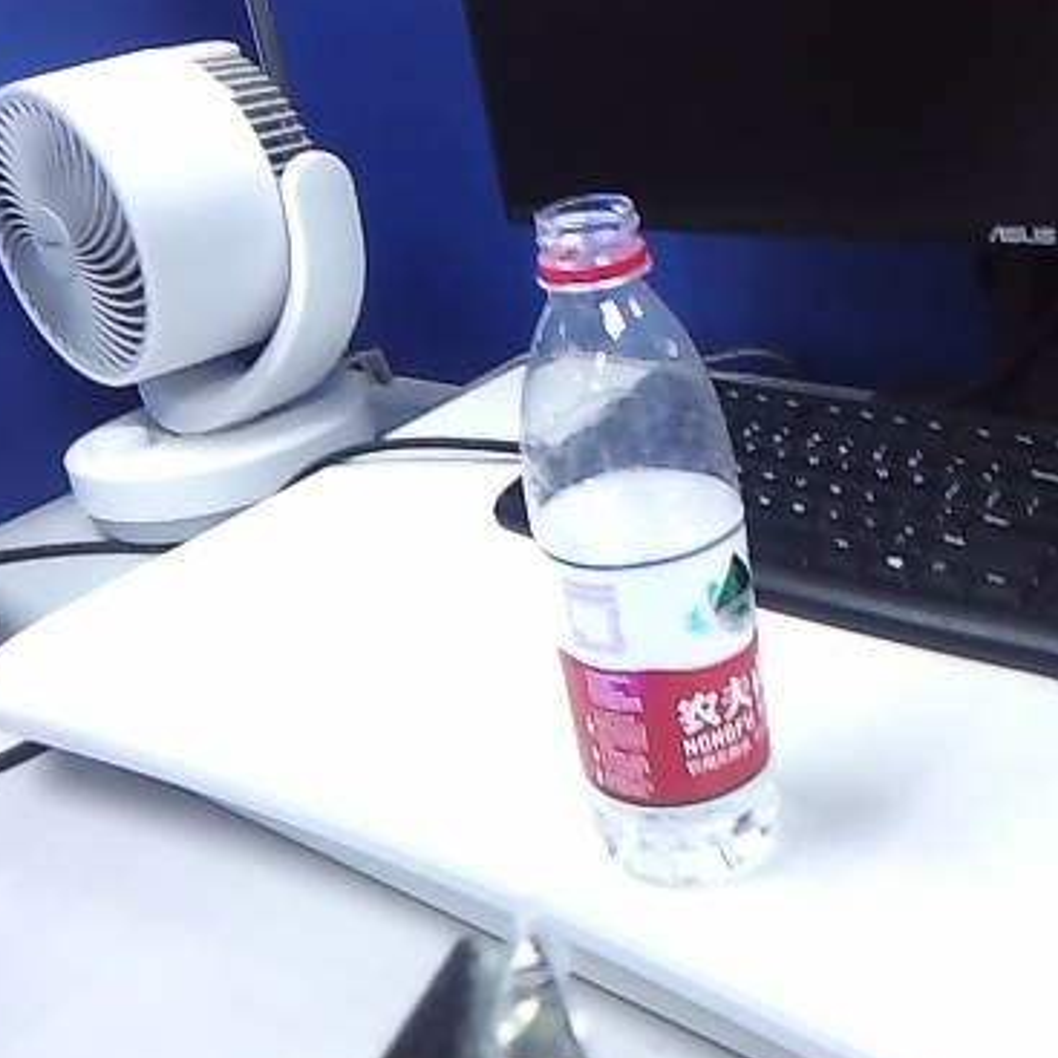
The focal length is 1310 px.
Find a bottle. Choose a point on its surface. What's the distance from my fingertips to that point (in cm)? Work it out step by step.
Where the fingertips would meet: at (493, 955), depth ~ 9.6 cm
Bottle: at (629, 451), depth ~ 35.8 cm
Forward = object depth - fingertip depth = 35.8 - 9.6 = 26.2 cm
Right of the fingertips ~ 1.3 cm
Down from the fingertips ~ -3.6 cm
Straight-line distance = sqrt(forward**2 + right**2 + down**2) = sqrt(26.2**2 + 1.3**2 + (-3.6)**2) = 26.5 cm
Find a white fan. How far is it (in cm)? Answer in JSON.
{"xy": [174, 226], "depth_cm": 77.3}
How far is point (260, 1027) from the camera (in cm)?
46.3
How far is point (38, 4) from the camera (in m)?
0.901
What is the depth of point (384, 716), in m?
0.548
